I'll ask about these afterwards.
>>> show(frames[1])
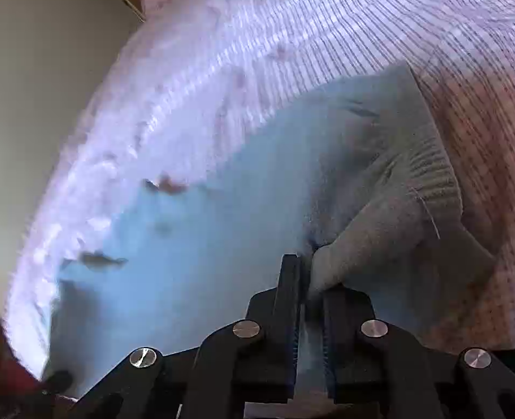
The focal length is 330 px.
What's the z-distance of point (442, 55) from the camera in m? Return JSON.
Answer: {"answer_m": 0.166}
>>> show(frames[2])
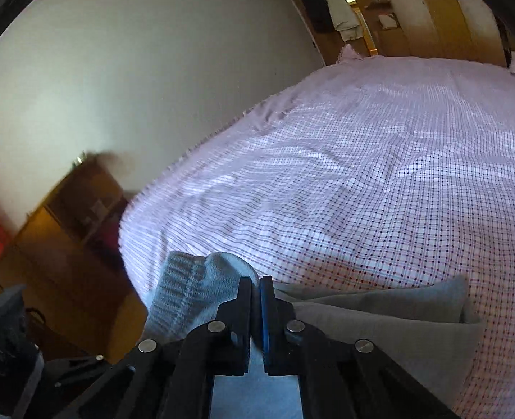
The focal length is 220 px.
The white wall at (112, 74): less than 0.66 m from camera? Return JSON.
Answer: {"answer": false}
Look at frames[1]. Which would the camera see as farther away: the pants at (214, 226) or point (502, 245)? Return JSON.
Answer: {"answer": "pants at (214, 226)"}
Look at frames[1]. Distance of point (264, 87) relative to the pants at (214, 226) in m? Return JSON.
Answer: {"answer_m": 0.150}
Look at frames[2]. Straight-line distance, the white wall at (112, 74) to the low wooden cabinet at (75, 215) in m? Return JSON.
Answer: {"answer_m": 1.090}
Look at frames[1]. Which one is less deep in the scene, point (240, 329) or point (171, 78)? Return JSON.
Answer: {"answer": "point (240, 329)"}
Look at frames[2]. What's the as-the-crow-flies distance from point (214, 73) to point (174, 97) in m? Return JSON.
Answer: {"answer_m": 0.499}
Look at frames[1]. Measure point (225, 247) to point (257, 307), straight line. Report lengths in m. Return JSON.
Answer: {"answer_m": 0.143}
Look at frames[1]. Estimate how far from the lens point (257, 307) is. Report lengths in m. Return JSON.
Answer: {"answer_m": 0.098}
